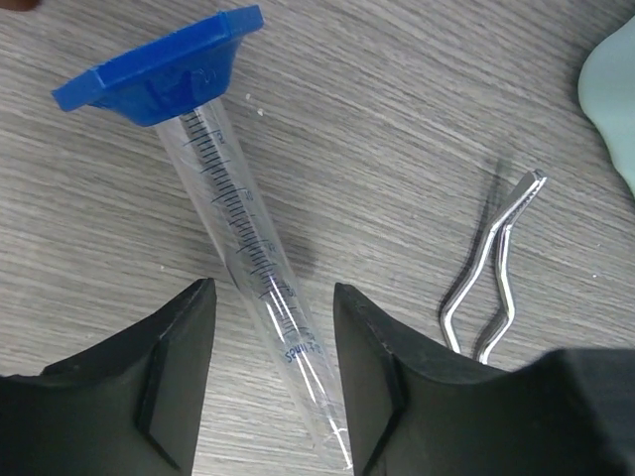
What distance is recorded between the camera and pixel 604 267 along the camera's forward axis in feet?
0.698

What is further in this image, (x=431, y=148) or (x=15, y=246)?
(x=431, y=148)

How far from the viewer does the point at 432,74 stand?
0.162 meters

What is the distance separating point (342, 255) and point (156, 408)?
0.103 meters

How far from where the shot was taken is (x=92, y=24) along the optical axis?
0.124m

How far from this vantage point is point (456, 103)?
16.8 centimetres

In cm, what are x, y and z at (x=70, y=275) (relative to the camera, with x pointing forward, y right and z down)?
(13.9, -8.4, 1.3)

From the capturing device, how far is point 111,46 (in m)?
0.127

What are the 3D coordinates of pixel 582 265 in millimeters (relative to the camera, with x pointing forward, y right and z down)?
(208, 122, 13)

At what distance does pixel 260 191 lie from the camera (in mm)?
153

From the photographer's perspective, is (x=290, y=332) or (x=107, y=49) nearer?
(x=107, y=49)

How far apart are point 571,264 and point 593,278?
0.017m

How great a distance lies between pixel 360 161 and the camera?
6.36 inches

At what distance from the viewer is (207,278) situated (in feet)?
0.507

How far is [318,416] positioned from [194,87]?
139 mm

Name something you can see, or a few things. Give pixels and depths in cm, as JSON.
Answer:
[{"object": "graduated tube", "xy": [251, 228], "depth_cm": 13.8}]

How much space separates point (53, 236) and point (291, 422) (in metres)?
0.120

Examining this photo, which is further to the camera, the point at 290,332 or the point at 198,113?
the point at 290,332
